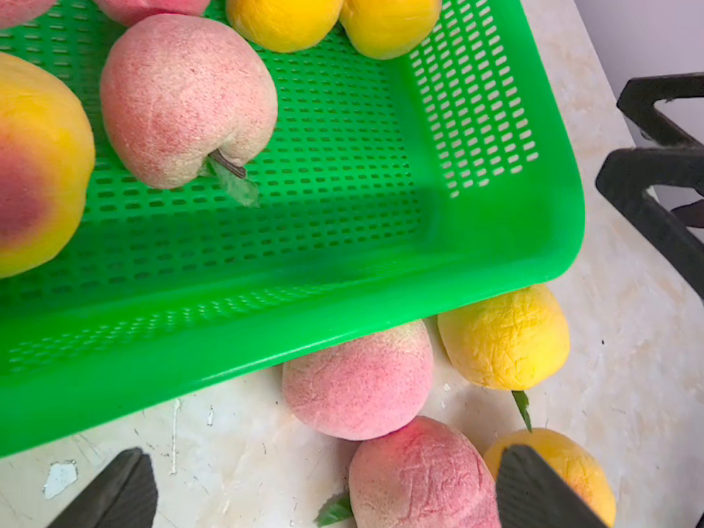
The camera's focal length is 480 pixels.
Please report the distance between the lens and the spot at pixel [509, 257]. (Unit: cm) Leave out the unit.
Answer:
27.1
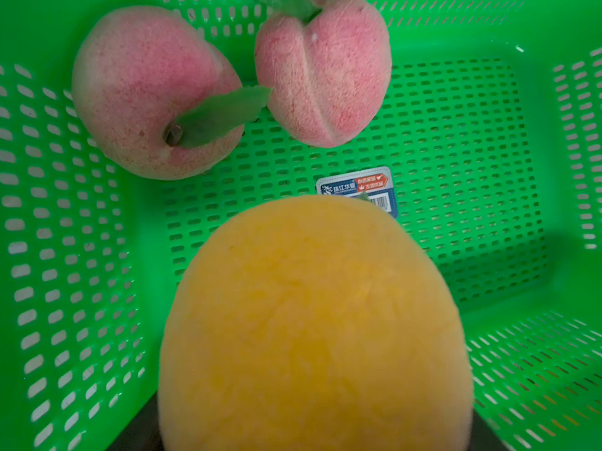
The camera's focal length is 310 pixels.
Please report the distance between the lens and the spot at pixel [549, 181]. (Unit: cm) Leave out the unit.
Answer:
24.5
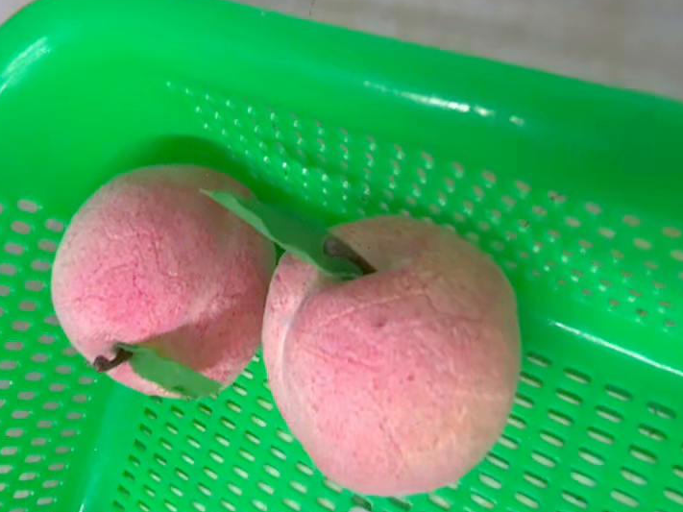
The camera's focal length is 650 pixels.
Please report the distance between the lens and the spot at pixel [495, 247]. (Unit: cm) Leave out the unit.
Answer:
18.2
